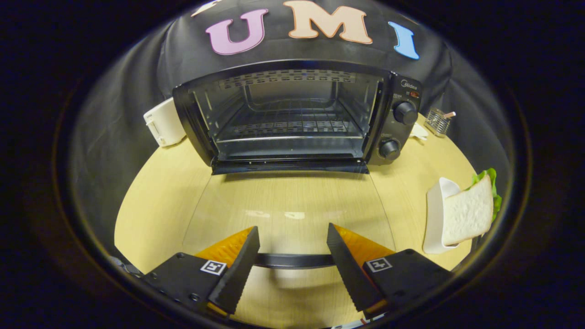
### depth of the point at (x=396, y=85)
Looks like 0.118 m.

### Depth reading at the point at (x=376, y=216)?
About 0.187 m from the camera.

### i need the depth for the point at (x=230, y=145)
Roughly 0.235 m from the viewpoint.

